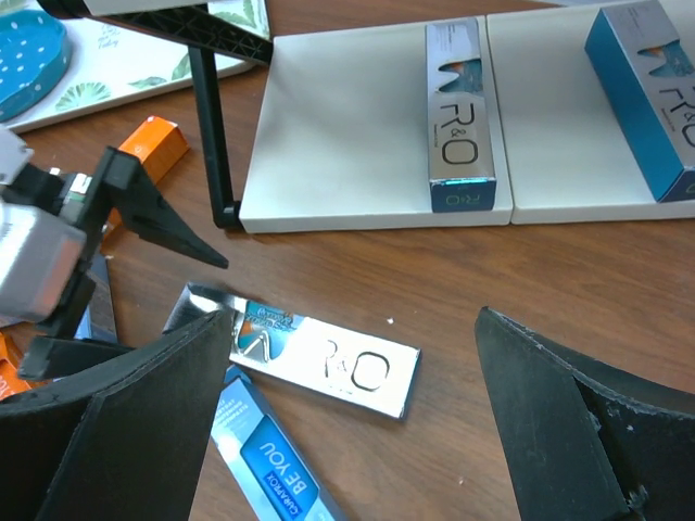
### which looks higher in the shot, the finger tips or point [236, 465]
the finger tips

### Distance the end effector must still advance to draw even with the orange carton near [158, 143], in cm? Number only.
27.5

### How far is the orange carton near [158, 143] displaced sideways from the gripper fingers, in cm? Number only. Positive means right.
-19.2

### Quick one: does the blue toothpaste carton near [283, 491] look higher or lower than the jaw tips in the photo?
lower

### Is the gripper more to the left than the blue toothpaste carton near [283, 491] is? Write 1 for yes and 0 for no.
0

